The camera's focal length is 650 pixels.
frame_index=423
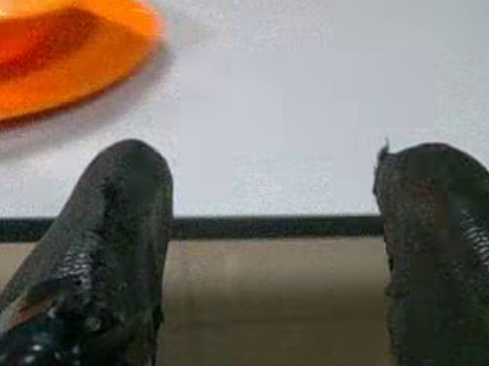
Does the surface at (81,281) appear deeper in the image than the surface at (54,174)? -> no
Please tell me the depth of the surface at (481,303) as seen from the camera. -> 3 inches
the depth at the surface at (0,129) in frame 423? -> 14 inches
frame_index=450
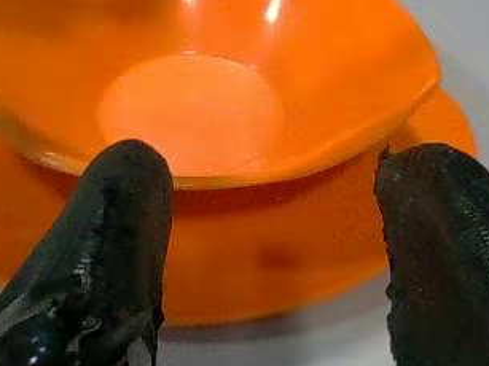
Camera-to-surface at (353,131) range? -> 9 inches
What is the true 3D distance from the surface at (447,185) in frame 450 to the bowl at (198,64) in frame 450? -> 10 inches
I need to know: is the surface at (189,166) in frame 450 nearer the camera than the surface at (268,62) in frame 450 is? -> yes
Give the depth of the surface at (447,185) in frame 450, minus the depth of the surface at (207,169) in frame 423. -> -10 inches
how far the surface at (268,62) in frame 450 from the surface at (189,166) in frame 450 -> 3 inches
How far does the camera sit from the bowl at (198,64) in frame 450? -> 13 inches
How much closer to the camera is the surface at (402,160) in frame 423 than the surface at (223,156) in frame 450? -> 7 inches
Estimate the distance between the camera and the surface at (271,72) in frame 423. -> 17 inches
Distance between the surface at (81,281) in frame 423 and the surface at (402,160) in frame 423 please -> 2 inches
